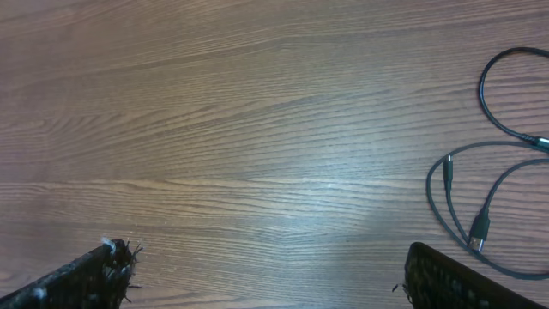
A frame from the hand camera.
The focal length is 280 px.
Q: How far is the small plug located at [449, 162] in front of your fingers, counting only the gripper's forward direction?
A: 234 mm
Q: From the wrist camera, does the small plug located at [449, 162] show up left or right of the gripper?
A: right
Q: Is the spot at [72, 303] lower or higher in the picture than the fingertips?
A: lower
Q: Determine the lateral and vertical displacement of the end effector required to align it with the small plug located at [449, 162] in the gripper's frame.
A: right by 215 mm, down by 81 mm
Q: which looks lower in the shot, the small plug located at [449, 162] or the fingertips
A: the fingertips
